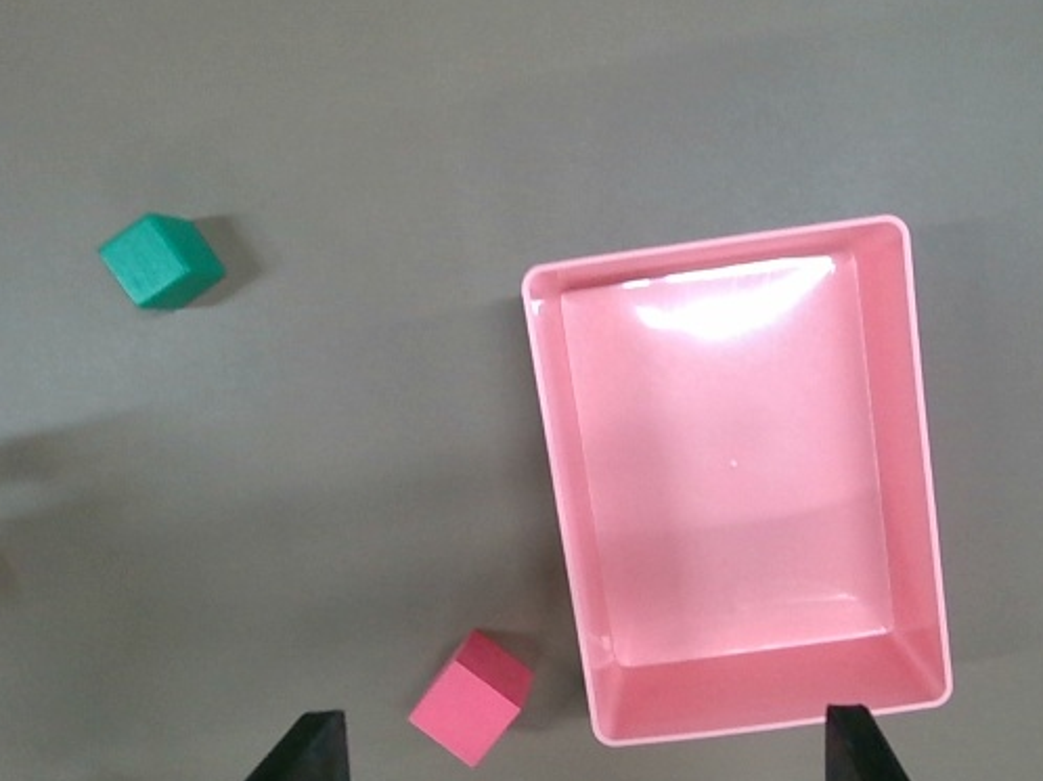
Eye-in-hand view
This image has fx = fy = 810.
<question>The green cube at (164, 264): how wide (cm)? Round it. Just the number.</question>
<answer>6</answer>
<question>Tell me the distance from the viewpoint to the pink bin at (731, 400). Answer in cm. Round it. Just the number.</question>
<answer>60</answer>
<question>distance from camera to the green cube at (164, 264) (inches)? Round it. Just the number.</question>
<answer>22</answer>
